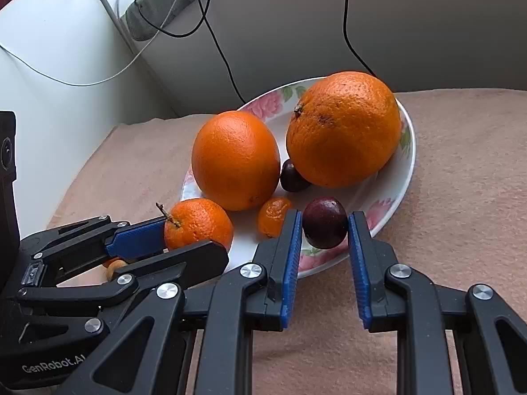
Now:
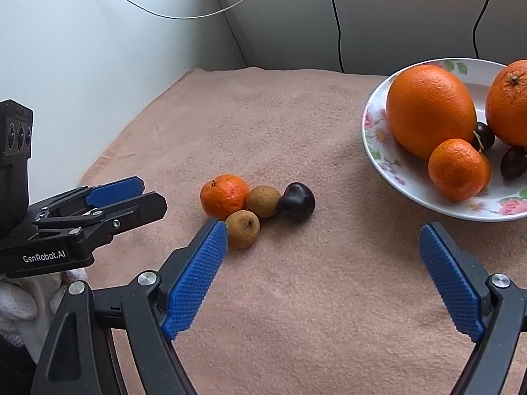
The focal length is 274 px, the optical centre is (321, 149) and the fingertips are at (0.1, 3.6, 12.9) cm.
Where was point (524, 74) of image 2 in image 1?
[309, 100]
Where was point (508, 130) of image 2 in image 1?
[299, 171]
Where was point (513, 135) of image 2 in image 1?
[305, 176]
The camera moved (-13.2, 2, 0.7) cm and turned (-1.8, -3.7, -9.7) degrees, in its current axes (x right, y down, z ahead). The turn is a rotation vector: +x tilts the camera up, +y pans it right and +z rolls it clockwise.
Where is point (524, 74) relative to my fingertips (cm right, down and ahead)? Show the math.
In image 1: (309, 100)
Lens distortion: too large to triangulate
Estimated depth ≈ 14.5 cm
Right of the camera ≈ 14.0 cm
Down from the camera ≈ -5.2 cm
Offset = (right, down, depth) − fingertips = (14.0, -5.2, 14.5) − (0.1, 3.6, 12.9) = (13.9, -8.8, 1.6) cm
Between the fingers? no
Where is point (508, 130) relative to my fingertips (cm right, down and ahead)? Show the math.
In image 1: (299, 171)
Lens distortion: too large to triangulate
Estimated depth ≈ 15.5 cm
Right of the camera ≈ 12.8 cm
Down from the camera ≈ -1.3 cm
Offset = (right, down, depth) − fingertips = (12.8, -1.3, 15.5) − (0.1, 3.6, 12.9) = (12.7, -4.9, 2.6) cm
Between the fingers? no
